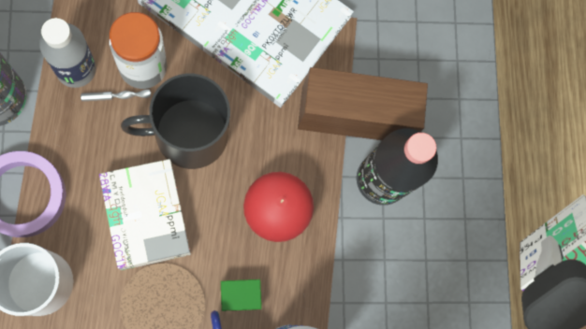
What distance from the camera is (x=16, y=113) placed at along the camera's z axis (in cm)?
91.7

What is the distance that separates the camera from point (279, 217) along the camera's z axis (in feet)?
2.83

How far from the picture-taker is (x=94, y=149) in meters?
0.93

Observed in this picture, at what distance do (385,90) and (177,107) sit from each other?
26.0 cm

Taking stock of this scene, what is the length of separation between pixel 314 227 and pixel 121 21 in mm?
340

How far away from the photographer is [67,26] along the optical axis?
0.83m

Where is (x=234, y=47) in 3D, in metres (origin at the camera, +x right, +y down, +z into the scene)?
(-0.074, -0.149, 0.958)

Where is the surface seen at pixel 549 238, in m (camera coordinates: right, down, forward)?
(0.196, 0.057, 0.583)

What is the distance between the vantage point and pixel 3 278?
2.824 ft

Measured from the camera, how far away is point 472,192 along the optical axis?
0.97 metres

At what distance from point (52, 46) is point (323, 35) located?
338 millimetres

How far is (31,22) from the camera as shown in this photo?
0.96m

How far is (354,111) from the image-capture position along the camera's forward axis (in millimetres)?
891

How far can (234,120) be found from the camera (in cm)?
95.8

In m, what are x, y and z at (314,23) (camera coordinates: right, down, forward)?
(0.027, -0.181, 0.976)
